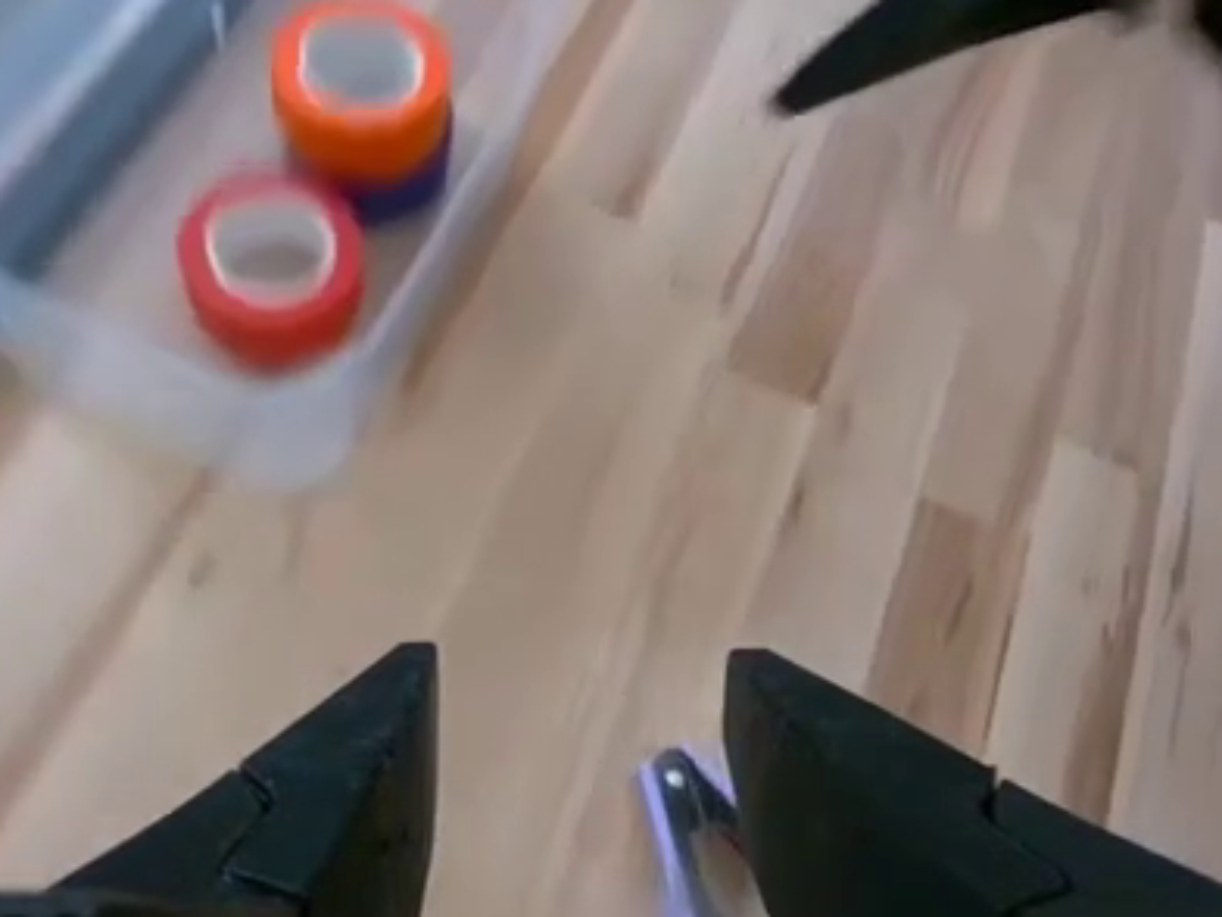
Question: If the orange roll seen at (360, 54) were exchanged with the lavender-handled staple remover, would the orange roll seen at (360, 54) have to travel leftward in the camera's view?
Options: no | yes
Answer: no

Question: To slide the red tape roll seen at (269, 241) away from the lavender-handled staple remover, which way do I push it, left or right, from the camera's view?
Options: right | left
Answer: left

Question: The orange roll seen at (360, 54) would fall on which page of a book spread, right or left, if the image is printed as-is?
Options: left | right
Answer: left

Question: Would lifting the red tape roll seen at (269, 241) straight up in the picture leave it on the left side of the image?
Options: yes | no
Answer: yes

